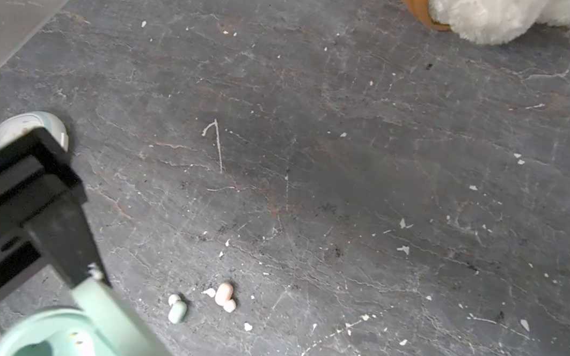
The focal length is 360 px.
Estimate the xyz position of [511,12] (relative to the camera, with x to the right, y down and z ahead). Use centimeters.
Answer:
(17.4, -11.8, 30.8)

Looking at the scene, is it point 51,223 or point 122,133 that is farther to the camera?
point 122,133

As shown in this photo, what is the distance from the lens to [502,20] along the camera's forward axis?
0.313 metres

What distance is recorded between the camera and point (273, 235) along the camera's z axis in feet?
1.243

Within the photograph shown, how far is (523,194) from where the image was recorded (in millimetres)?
368

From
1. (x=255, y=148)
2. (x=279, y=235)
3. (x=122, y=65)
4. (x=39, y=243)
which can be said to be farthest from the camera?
(x=122, y=65)

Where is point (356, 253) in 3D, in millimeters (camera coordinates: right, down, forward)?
(69, 73, 362)

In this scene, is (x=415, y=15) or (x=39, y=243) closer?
(x=39, y=243)

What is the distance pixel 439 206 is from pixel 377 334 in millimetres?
134

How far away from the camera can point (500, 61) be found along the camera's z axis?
42.7cm

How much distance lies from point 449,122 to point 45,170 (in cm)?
38.2

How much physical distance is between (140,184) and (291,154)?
7.20 inches

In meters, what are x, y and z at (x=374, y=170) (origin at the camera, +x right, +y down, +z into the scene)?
(0.092, -0.006, 0.394)

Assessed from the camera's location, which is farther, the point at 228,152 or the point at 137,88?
the point at 137,88

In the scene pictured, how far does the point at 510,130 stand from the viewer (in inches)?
15.53

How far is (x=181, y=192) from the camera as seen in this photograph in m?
0.411

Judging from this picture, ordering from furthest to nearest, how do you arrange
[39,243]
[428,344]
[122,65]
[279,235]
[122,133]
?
1. [122,65]
2. [122,133]
3. [279,235]
4. [428,344]
5. [39,243]

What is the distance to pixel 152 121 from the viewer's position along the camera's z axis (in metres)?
0.456

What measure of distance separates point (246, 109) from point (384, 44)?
7.07 inches

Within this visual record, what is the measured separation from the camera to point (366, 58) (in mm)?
451

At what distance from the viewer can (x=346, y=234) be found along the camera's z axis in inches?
14.58

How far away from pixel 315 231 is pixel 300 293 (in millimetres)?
61

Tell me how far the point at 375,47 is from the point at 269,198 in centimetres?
21.5
